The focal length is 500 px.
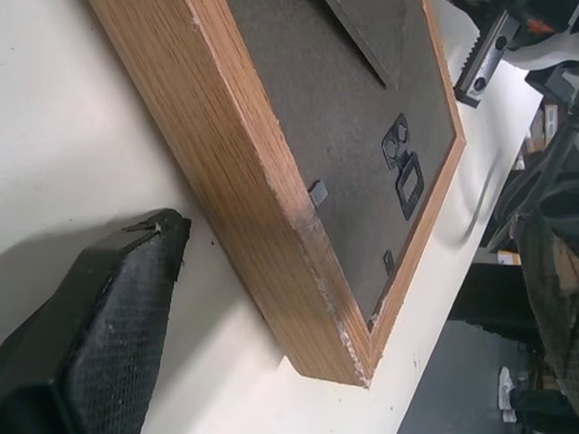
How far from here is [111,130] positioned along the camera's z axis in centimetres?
9.9

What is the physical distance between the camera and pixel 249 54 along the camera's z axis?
0.09m

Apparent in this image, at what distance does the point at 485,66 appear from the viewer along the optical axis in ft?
0.64

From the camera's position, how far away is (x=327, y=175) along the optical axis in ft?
0.37

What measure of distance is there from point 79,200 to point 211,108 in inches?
1.22

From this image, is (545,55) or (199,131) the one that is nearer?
(199,131)

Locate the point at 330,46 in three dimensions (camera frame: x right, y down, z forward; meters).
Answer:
(0.010, -0.041, 0.116)

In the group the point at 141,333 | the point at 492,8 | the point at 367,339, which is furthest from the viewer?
the point at 492,8

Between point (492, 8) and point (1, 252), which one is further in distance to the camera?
point (492, 8)

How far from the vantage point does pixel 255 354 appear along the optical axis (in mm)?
132

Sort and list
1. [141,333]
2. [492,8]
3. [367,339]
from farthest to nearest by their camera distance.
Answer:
[492,8], [367,339], [141,333]

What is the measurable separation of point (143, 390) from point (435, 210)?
132 millimetres

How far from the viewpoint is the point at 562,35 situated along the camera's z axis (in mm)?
184

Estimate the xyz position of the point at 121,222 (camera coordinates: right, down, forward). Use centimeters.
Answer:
(-3.4, 0.1, 10.1)

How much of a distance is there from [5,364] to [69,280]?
0.043ft

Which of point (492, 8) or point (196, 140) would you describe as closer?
point (196, 140)

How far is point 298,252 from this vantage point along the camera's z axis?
10.3cm

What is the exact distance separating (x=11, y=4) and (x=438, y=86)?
0.475ft

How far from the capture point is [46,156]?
0.295ft

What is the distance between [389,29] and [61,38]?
91 mm

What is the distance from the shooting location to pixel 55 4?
0.296ft

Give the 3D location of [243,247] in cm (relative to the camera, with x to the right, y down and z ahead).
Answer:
(-1.0, 0.7, 11.1)
